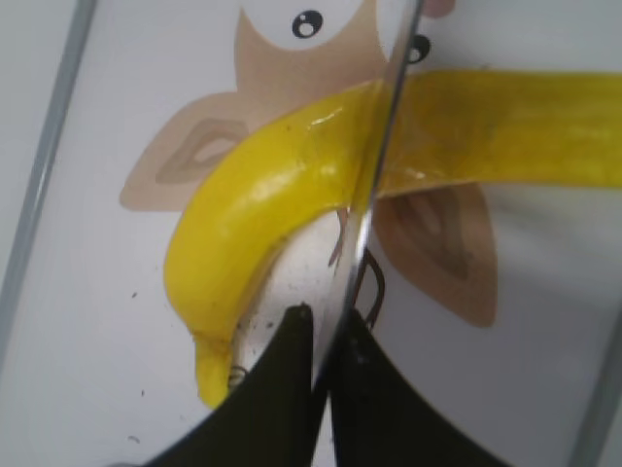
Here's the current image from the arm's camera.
Between the spot at pixel (x=20, y=42) and the spot at pixel (x=287, y=190), the nearer to the camera turns out to be the spot at pixel (x=287, y=190).
The distance separating the spot at pixel (x=20, y=42) and the spot at pixel (x=228, y=31) is roughly 8.9 centimetres.
The estimated depth of the spot at pixel (x=177, y=263) from the camera is 14.9 centimetres.
Of the two, the spot at pixel (x=386, y=173) and the spot at pixel (x=228, y=31), the farther is the spot at pixel (x=228, y=31).
